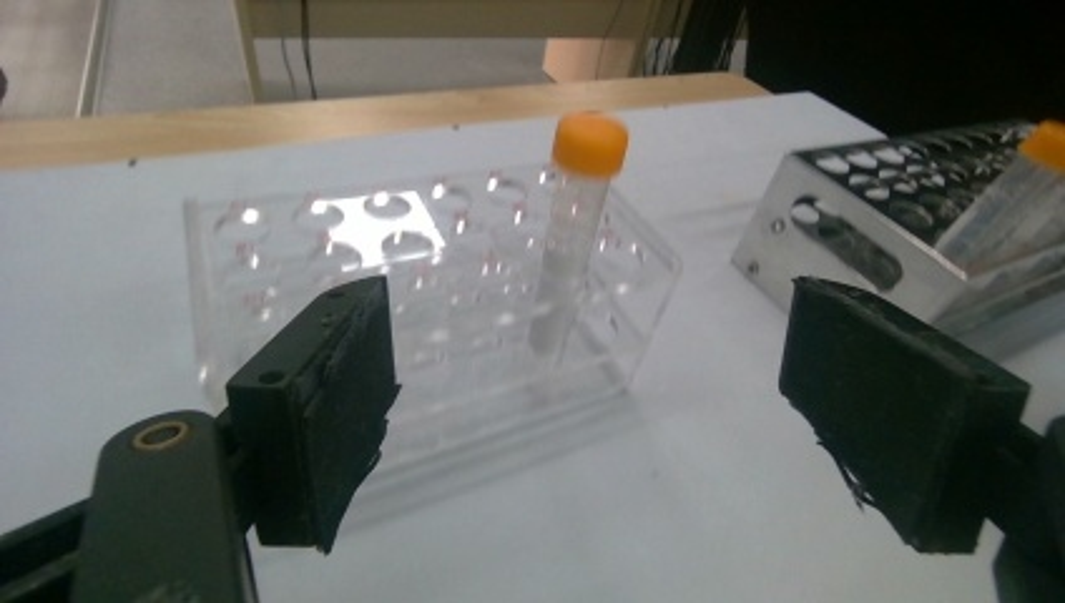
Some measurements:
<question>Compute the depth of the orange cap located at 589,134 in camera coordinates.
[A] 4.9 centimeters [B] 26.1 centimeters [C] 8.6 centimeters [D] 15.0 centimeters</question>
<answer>D</answer>
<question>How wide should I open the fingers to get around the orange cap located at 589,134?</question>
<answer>1.9 centimeters</answer>
